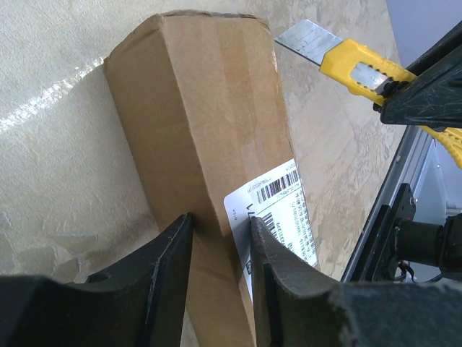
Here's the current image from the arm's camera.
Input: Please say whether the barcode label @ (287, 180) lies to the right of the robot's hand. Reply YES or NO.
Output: YES
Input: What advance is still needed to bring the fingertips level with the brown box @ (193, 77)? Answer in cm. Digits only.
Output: 3
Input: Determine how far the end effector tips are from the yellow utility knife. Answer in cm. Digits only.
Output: 11
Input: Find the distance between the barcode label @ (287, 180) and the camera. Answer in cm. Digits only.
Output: 17
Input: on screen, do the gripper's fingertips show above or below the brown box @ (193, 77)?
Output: below
